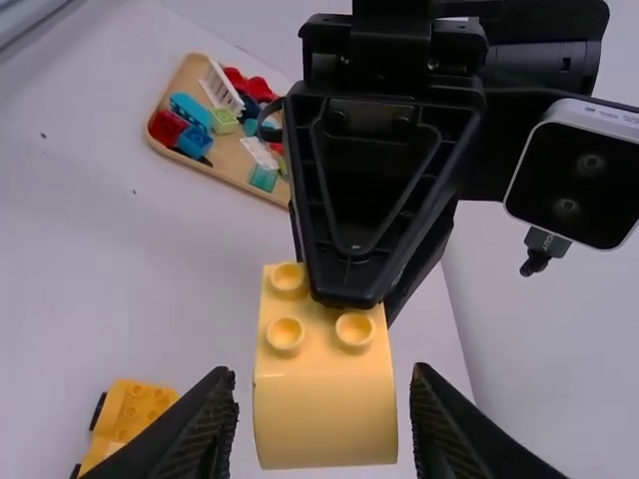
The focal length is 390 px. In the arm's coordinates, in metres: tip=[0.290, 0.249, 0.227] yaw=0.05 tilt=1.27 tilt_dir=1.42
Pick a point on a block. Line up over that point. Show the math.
Block: at (324, 420)
Spot straight below the gripper: (323, 387)
Error right in the picture ≈ -0.001 m
Error up in the picture ≈ -0.010 m
Picture right, in the arm's axes = (cos(yaw), sin(yaw)) = (cos(0.05), sin(0.05)) = (0.999, 0.050)
Picture up, in the arm's axes = (-sin(yaw), cos(yaw)) = (-0.050, 0.999)
Move = error right × picture right + error up × picture up = -0.001 × (0.999, 0.050) + (-0.010) × (-0.050, 0.999) = (0.000, -0.010) m
New position = tip + move = (0.290, 0.249) + (0.000, -0.010) = (0.290, 0.239) m
Distance to move = √(0.000² + (-0.010)²) = 0.010 m
Lined up before the move (within 0.02 m)? 0.010 < 0.02, so yes
